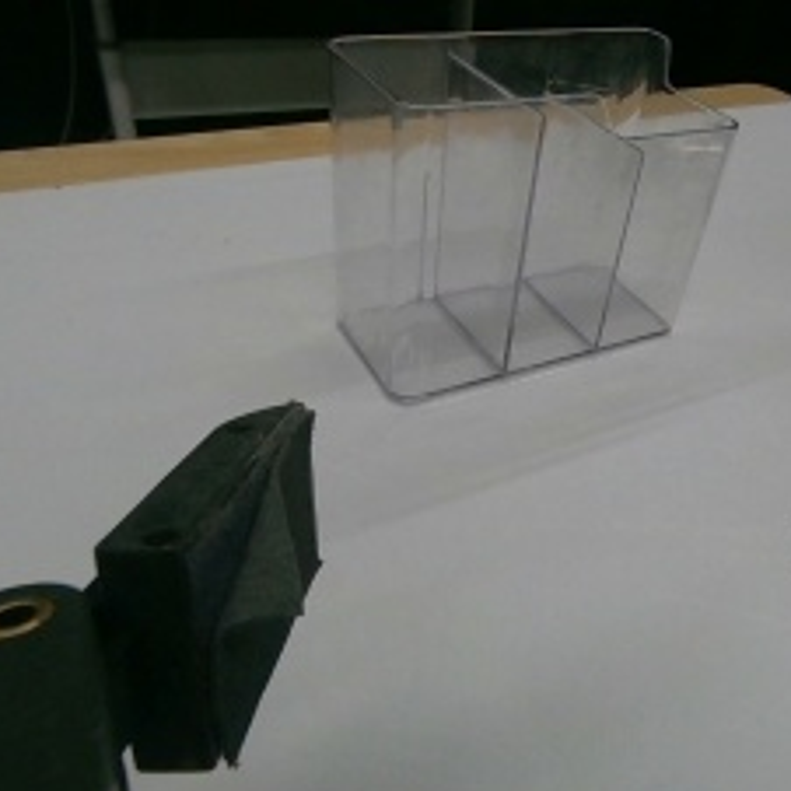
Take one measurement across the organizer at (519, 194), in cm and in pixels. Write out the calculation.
Real span ~ 13.4 cm
Edges: (334, 220), (711, 207)
Apparent span = sqrt((711 - 334)**2 + (220 - 207)**2) = 377 px
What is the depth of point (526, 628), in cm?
19.9
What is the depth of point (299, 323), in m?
0.291
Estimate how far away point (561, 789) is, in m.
0.168
